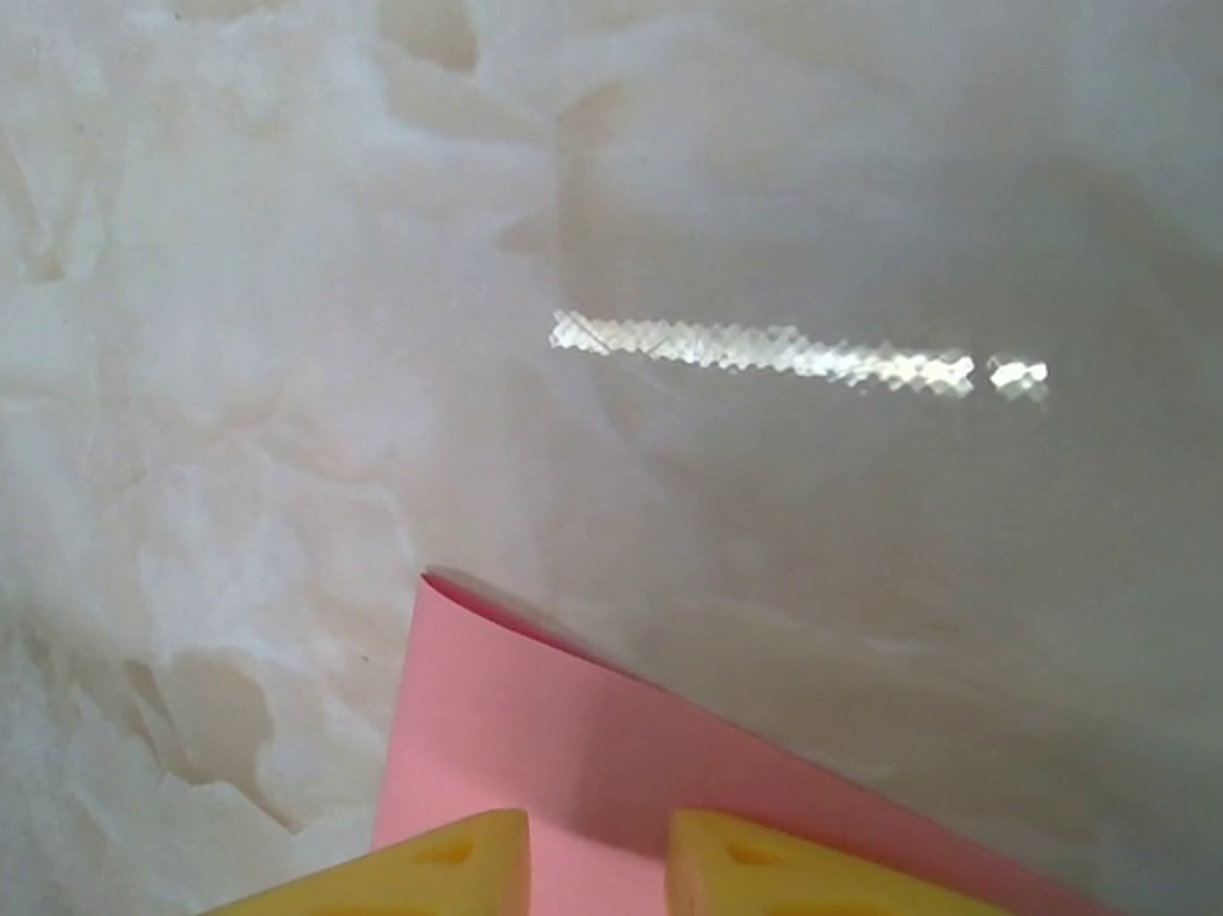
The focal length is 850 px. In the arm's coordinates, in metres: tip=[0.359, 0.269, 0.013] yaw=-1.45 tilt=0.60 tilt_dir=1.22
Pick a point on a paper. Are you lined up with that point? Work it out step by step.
Paper: pixel (508, 722)
Going straight down, the gripper lands at: (615, 838)
Gap right in the picture ≈ -0.015 m
Gap up in the picture ≈ 0.011 m
Picture right, in the arm's axes = (cos(yaw), sin(yaw)) = (cos(-1.45), sin(-1.45)) = (0.121, -0.993)
Picture up, in the arm's axes = (-sin(yaw), cos(yaw)) = (0.993, 0.121)
Move = gap right × picture right + gap up × picture up = -0.015 × (0.121, -0.993) + 0.011 × (0.993, 0.121) = (0.009, 0.016) m
New position = tip + move = (0.359, 0.269) + (0.009, 0.016) = (0.368, 0.285) m
Distance to move = √(0.009² + 0.016²) = 0.018 m
Lined up (within 0.02 m)? 0.018 < 0.02, so yes
